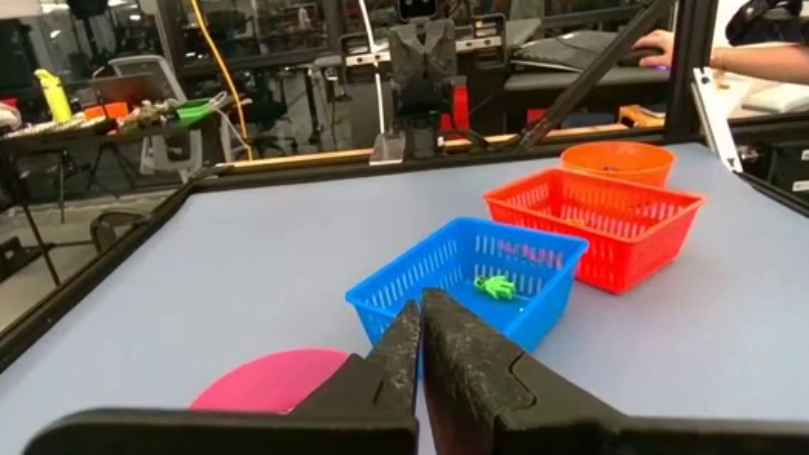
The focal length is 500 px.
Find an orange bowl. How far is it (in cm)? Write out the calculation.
Location: (612, 159)
Opposite edges: (567, 149), (670, 168)
Size in the image = sqrt((670 - 567)^2 + (168 - 149)^2) = 105 px
True size ≈ 11.8 cm
Depth = focal length * true size / size in the image = 500 * 11.8 / 105 = 56.2 cm
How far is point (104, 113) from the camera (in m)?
2.192
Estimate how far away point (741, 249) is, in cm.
43.3
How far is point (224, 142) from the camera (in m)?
2.411
